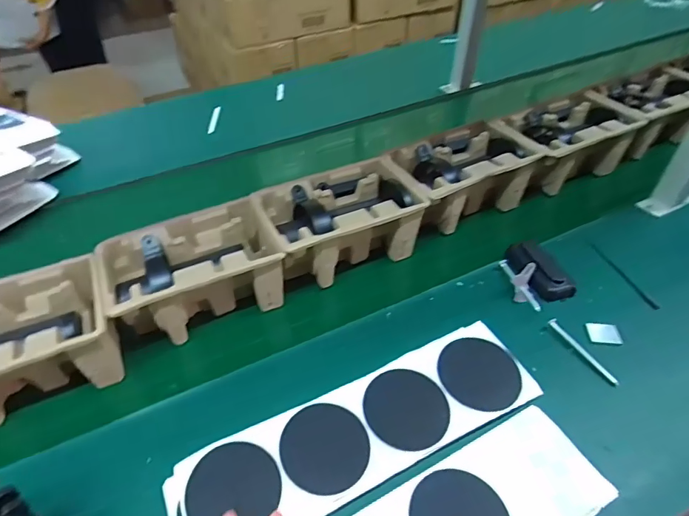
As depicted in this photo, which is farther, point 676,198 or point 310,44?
point 310,44

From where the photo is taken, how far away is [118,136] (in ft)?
3.179

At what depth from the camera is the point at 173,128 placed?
101.6 cm

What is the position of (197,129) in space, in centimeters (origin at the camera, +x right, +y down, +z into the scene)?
(-34.7, -30.3, 102.9)

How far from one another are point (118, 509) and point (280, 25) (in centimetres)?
172.1

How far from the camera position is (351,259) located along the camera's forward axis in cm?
68.7

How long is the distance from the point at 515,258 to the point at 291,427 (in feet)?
1.368

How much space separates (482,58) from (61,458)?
113.6 centimetres

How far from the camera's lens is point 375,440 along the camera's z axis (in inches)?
19.00

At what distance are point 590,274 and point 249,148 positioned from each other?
0.746 meters

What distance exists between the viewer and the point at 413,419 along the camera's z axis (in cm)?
50.0

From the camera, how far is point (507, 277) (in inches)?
25.74

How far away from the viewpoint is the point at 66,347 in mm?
466

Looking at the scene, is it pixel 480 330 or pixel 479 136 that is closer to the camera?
pixel 480 330

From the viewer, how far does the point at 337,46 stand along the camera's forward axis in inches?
74.74

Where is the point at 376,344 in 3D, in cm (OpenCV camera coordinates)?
(4.3, 11.9, 62.0)

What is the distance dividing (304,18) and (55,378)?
1.679 metres

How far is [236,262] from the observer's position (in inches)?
21.89

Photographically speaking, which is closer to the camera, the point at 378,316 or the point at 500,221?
the point at 378,316

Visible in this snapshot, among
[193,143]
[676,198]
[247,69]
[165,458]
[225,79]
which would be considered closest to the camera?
[165,458]

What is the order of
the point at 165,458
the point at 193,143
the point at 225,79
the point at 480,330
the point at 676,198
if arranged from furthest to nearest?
1. the point at 225,79
2. the point at 193,143
3. the point at 676,198
4. the point at 480,330
5. the point at 165,458

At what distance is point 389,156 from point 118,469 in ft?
1.852

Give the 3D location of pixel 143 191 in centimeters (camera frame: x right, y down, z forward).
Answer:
(-46.7, -15.4, 101.2)
